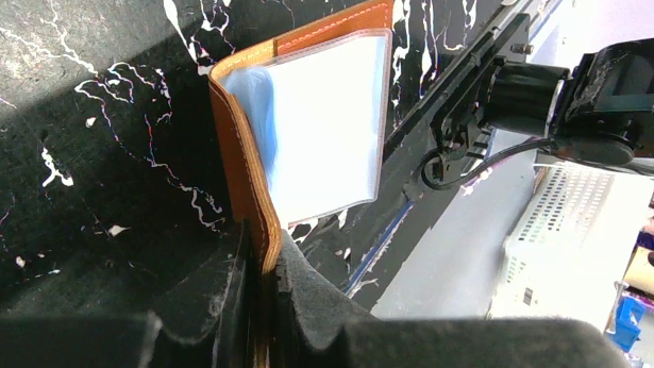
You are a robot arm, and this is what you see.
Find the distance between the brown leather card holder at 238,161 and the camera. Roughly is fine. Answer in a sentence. It's 14 cm away.
